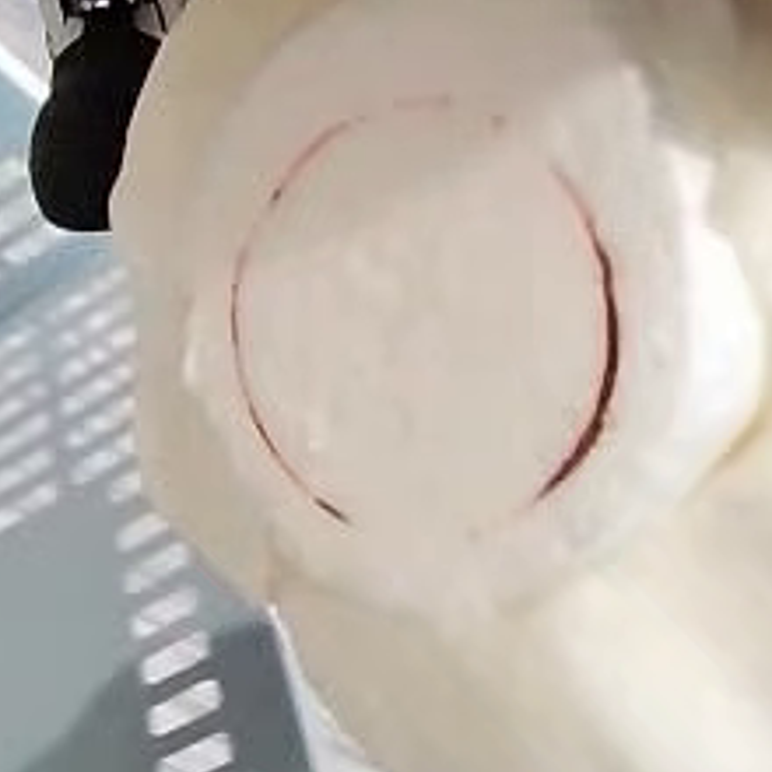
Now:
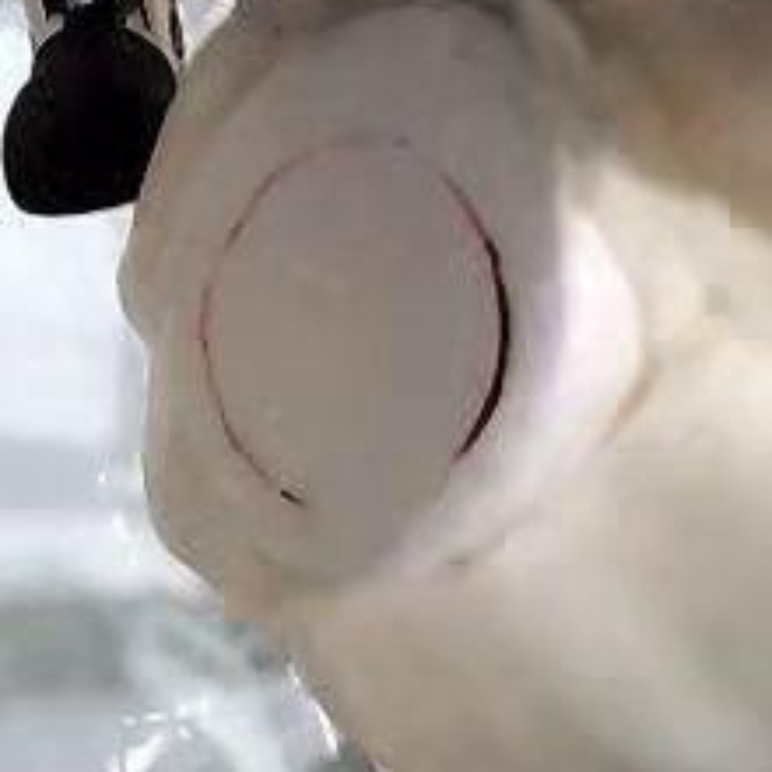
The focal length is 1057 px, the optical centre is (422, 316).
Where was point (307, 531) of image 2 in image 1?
moved
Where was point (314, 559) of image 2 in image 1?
moved
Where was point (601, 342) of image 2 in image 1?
moved
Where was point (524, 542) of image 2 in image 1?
moved
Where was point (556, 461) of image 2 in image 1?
moved
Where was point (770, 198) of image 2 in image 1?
moved
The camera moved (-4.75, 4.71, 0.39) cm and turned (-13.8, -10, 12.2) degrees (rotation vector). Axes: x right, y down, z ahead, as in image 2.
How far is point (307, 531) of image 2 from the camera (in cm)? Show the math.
Same point in image 1: it moved, so can't triangulate
Depth by eye ≈ 7.8 cm
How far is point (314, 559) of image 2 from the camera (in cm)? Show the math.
Same point in image 1: it moved, so can't triangulate
Depth by eye ≈ 7.8 cm
